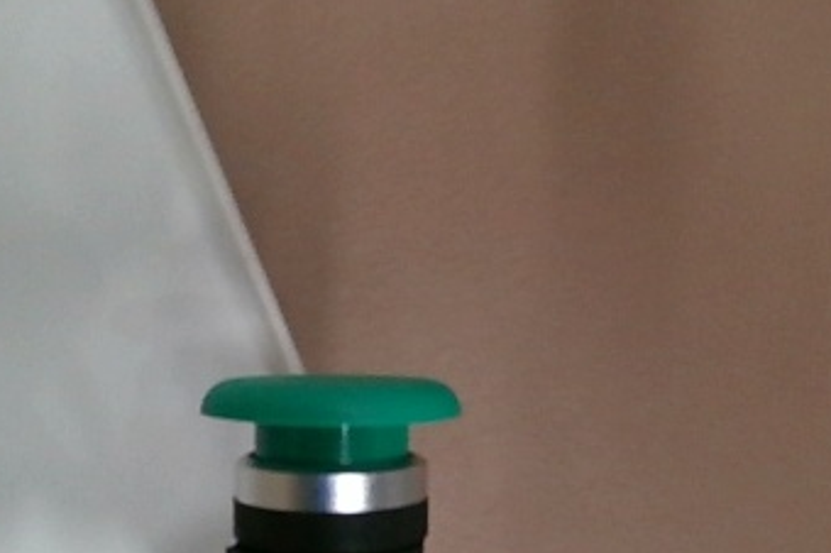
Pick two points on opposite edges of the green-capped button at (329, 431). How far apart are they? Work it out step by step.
True span ~ 1.4 cm
Edge pixels: (329, 375), (329, 471)
Span in pixels = 471 - 375 = 96 px
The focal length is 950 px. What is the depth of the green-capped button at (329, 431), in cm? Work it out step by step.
Distance from the camera = focal length * true span / span in pixels = 950 * 1.4 / 96 = 13.9 cm
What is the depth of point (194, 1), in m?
0.267
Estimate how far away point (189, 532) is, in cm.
25.3
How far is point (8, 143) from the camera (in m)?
0.240
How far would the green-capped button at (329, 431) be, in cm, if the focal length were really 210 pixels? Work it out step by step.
Distance from the camera = focal length * true span / span in pixels = 210 * 1.4 / 96 = 3.1 cm
